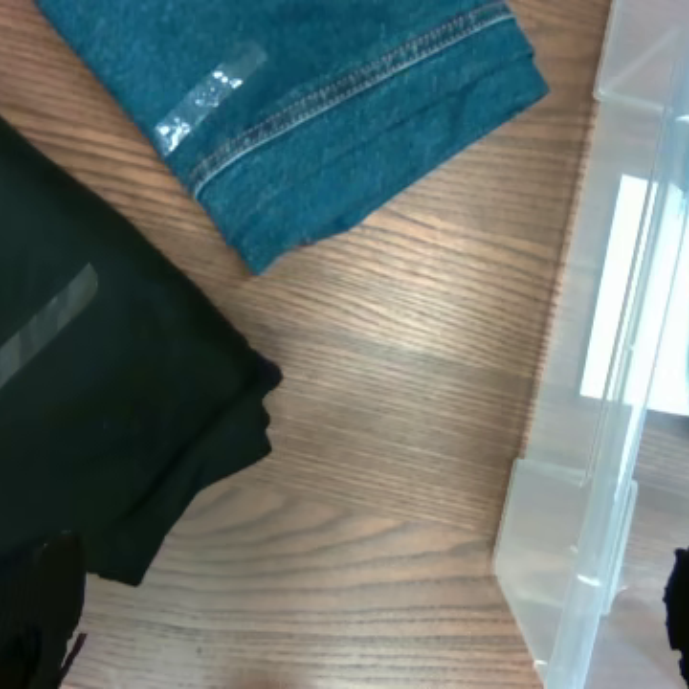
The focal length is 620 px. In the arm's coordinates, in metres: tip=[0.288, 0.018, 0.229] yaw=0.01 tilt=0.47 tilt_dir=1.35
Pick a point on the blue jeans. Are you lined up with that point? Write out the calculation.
Blue jeans: pixel (305, 102)
Spot straight below the gripper: (328, 408)
Error right in the image: about -0.014 m
Error up in the image: about 0.145 m
Image right, in the arm's axes = (cos(yaw), sin(yaw)) = (cos(0.01), sin(0.01)) = (1.000, 0.010)
Image up, in the arm's axes = (-sin(yaw), cos(yaw)) = (-0.010, 1.000)
Move = error right * image right + error up * image up = -0.014 * (1.000, 0.010) + 0.145 * (-0.010, 1.000) = (-0.015, 0.145) m
Goal = tip + move = (0.288, 0.018) + (-0.015, 0.145) = (0.273, 0.163) m
Length of the move = sqrt((-0.015)^2 + 0.145^2) = 0.146 m
Lined up (within 0.02 m)? 0.146 >= 0.02, so no
